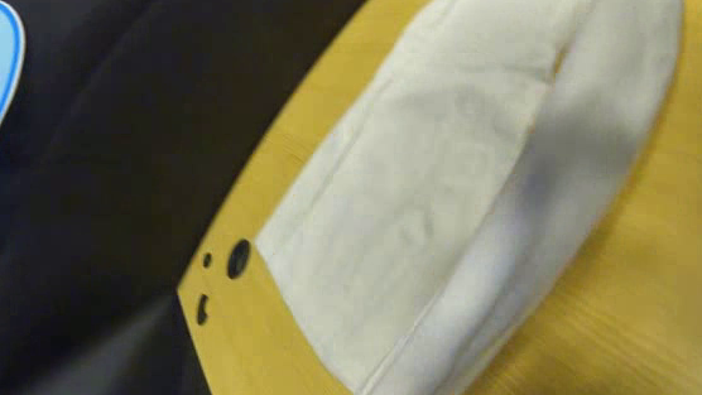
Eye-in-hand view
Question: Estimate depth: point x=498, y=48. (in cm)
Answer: Close to 34.5 centimetres.

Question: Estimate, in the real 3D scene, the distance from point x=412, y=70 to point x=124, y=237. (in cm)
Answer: 42.8 centimetres or so.

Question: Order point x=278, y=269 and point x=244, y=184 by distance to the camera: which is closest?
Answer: Looks like point x=278, y=269.

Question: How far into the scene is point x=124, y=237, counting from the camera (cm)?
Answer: Somewhere near 48.4 centimetres.

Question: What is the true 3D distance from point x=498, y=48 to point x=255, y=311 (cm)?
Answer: The distance is about 40.3 centimetres.

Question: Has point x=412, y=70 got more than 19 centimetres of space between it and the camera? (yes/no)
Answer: Yes

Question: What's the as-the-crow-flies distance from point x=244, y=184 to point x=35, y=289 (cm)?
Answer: Estimated: 33.9 centimetres.

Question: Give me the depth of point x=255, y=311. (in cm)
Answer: It's roughly 42.5 centimetres from the lens.

